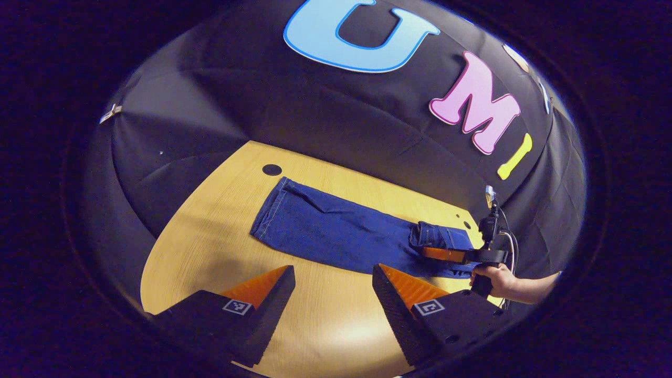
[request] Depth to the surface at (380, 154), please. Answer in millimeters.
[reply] Measured from the camera, the surface at (380, 154) is 469 millimeters away.
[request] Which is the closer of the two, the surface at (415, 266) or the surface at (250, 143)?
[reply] Out of the surface at (415, 266) and the surface at (250, 143), closest to the camera is the surface at (415, 266).
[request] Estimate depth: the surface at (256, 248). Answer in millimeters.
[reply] The estimated depth of the surface at (256, 248) from the camera is 261 millimeters.
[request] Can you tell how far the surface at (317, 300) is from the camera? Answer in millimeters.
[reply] The distance between the lens and the surface at (317, 300) is 227 millimeters.
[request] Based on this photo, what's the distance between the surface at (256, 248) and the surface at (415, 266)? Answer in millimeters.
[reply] The Euclidean distance from the surface at (256, 248) to the surface at (415, 266) measures 357 millimeters.
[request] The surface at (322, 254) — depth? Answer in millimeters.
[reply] The distance between the lens and the surface at (322, 254) is 295 millimeters.
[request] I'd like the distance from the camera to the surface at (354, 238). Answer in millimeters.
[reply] In this image, the depth of the surface at (354, 238) is roughly 346 millimeters.
